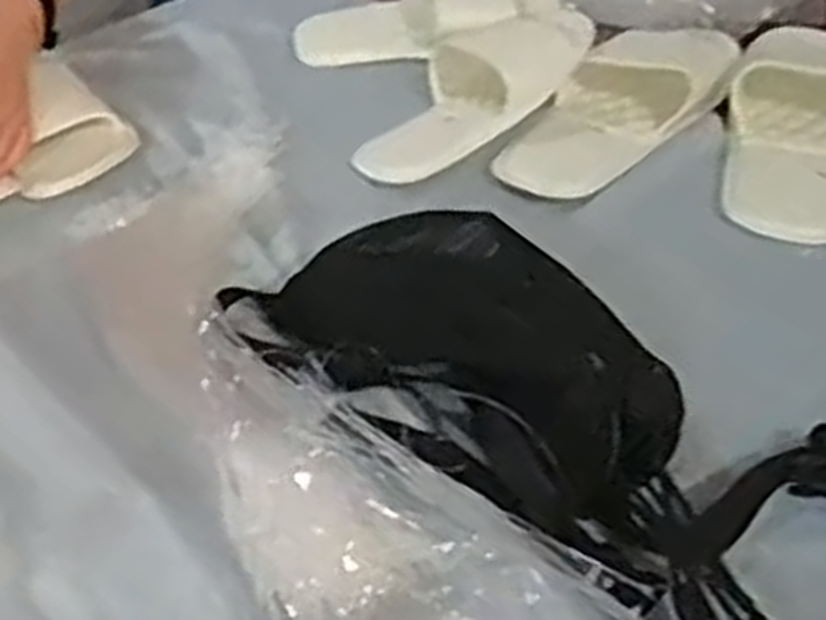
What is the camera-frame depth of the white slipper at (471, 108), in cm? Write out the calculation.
Opposite edges: (353, 168), (582, 15)
Actual span parallel to the image plane ≈ 23.2 cm
Apparent span = sqrt((582 - 353)^2 + (168 - 15)^2) = 275 px
Focal length ≈ 1200 px
Distance from the camera = focal length * actual span / apparent span = 1200 * 23.2 / 275 = 101.2 cm
